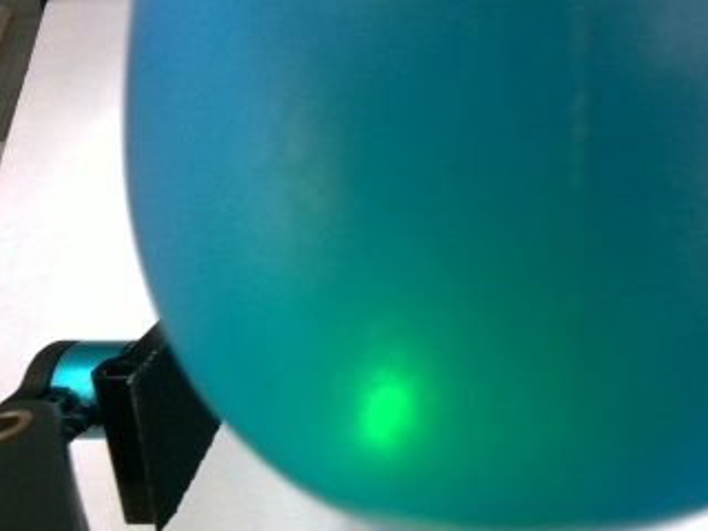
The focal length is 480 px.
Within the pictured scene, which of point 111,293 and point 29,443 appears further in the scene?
point 111,293

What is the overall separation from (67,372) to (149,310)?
0.453 ft

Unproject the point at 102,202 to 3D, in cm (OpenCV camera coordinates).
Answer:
(-12.2, -3.1, 24.0)

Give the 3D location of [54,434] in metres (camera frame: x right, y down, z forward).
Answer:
(-0.036, 0.020, 0.059)

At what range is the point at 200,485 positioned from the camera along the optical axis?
0.171 m

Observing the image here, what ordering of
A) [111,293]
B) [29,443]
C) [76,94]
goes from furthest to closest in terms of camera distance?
[76,94] > [111,293] > [29,443]

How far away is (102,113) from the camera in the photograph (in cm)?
27.2

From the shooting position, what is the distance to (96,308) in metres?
0.211

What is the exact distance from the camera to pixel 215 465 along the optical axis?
0.174 meters

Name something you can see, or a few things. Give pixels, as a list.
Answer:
- bottle (487, 242)

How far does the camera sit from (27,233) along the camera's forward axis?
23.7cm

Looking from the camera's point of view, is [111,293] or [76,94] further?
[76,94]

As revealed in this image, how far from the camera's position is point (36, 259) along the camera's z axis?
0.747ft

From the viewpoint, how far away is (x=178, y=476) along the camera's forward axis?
3.03 inches

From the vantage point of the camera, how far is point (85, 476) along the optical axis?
0.580ft

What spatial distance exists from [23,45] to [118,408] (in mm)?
1938

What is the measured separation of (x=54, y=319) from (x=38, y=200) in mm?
72

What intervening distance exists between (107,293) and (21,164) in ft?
0.344
